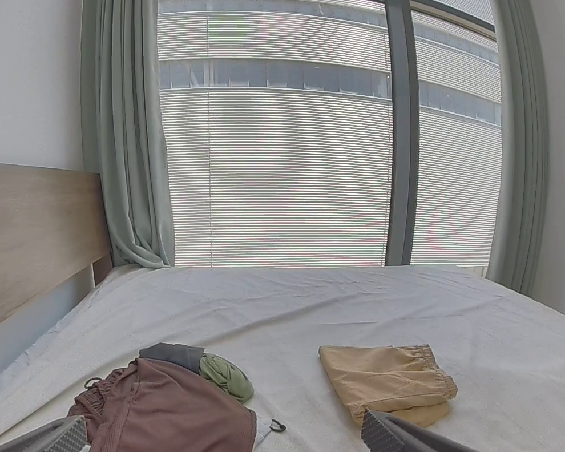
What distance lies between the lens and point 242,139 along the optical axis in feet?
4.922

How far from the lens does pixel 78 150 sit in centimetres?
109.7

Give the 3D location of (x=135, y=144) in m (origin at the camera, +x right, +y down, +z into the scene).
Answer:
(-0.655, -0.397, 1.243)

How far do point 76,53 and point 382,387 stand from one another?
1686 millimetres

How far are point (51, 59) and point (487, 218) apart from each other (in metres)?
2.509

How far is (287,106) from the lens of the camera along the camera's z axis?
153.8cm

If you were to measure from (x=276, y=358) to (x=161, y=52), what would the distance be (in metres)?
1.505

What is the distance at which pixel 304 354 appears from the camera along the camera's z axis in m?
0.685

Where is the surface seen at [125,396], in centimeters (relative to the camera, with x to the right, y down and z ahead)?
(-25.0, 27.8, 38.7)

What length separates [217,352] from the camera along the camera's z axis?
2.156 ft

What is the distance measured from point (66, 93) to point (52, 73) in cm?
13.3

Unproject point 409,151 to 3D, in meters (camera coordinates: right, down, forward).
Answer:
(0.724, -0.428, 1.669)

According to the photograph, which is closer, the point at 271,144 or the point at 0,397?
the point at 0,397

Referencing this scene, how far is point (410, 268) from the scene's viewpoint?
1618mm

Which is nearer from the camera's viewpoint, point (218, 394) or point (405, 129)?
point (218, 394)

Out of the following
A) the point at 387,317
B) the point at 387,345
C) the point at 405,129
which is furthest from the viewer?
the point at 405,129

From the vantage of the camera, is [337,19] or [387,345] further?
[337,19]

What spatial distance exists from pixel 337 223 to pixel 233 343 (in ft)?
3.723

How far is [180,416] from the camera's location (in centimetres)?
38.0

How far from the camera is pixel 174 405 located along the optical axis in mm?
403

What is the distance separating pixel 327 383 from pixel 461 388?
12.11 inches

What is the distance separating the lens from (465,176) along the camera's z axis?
5.870 ft

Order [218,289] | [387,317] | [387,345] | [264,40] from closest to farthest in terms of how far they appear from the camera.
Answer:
[387,345] < [387,317] < [218,289] < [264,40]
